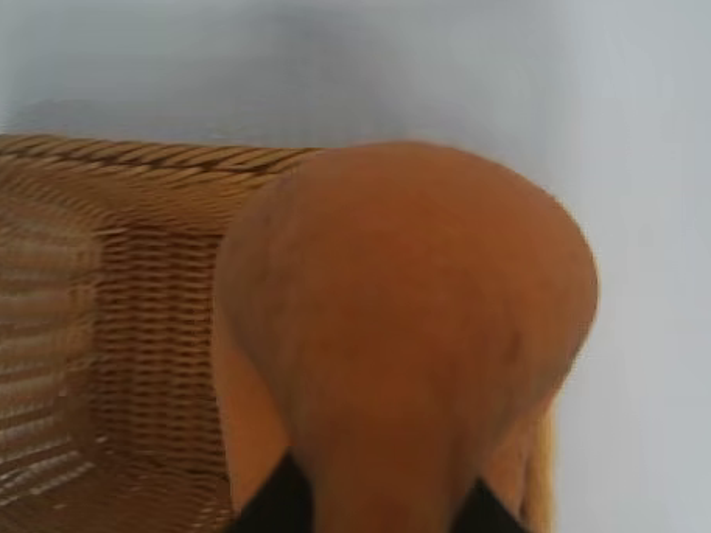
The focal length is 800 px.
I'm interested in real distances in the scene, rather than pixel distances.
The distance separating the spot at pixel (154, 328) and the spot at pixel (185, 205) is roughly 80 mm.
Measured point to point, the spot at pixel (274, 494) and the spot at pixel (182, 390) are 328 mm apart.
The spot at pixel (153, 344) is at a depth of 417 mm.
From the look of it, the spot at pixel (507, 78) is 360 mm from the camera.
